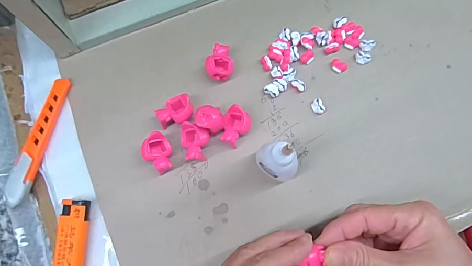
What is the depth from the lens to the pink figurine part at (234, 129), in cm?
28.7
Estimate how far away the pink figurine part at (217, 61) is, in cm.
30.3
